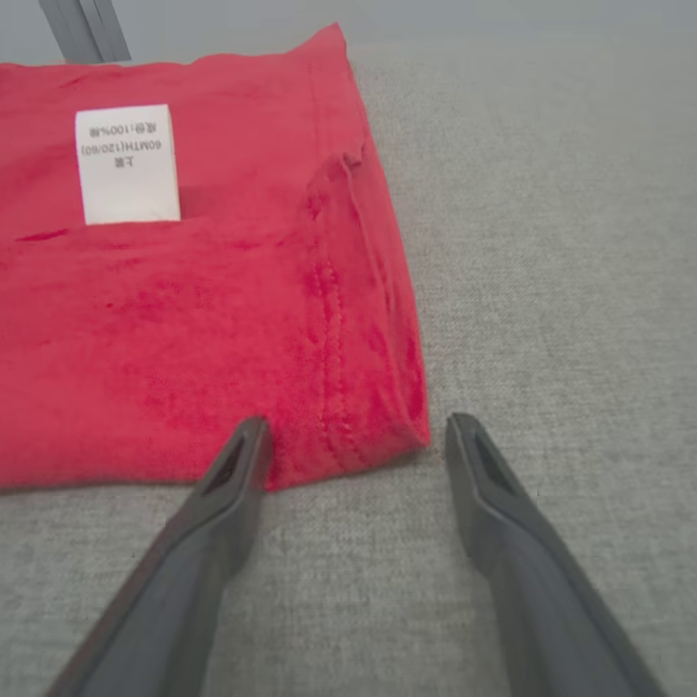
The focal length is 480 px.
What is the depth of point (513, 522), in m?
0.075
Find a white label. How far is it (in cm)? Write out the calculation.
Position in the image: (125, 143)
Endpoints: (78, 170), (174, 161)
Size in pixels = sqrt((174 - 78)**2 + (170 - 161)**2) = 96 px
True size ~ 2.7 cm
Depth = focal length * true size / size in pixels = 480 * 2.7 / 96 = 13.5 cm
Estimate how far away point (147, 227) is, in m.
0.139
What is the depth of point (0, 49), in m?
0.513
